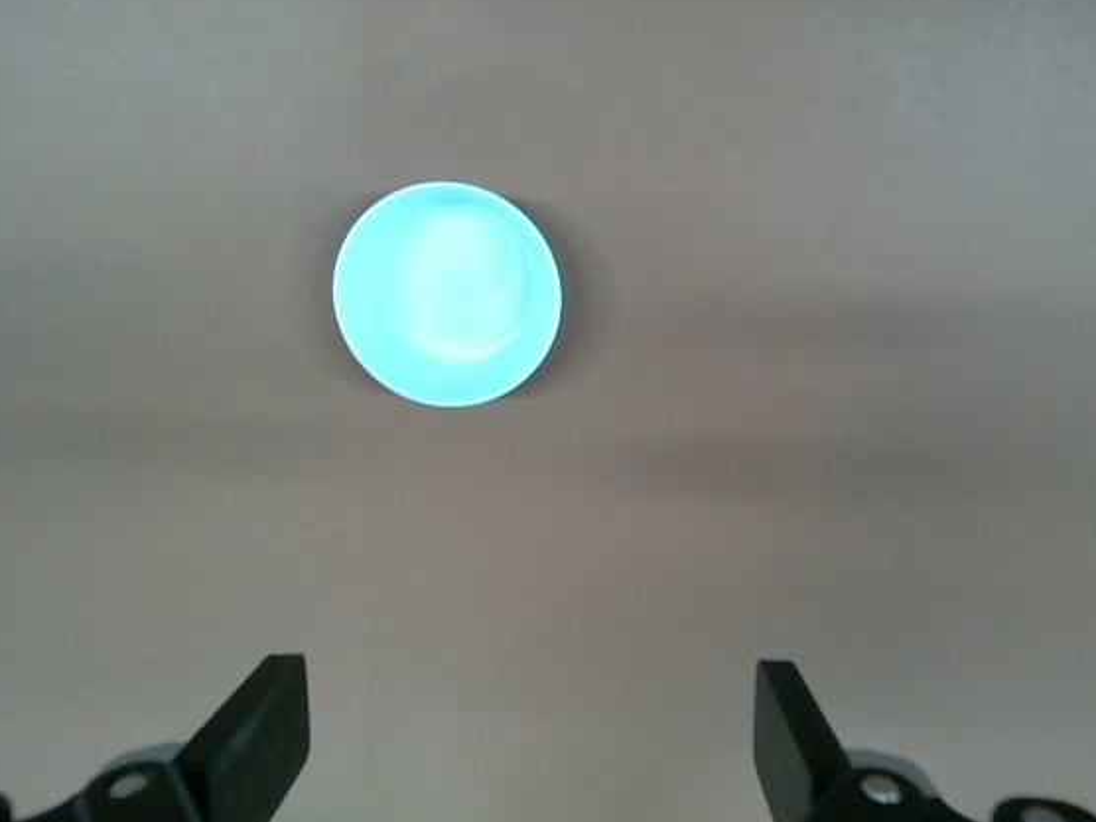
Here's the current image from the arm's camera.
For this image, determine the depth of the blue bowl at (448, 294). Tell me briefly.
Answer:
Around 443mm.
Ignore everything else; how wide is the blue bowl at (448, 294)? Tell me briefly.
Answer:
Best guess: 122mm.
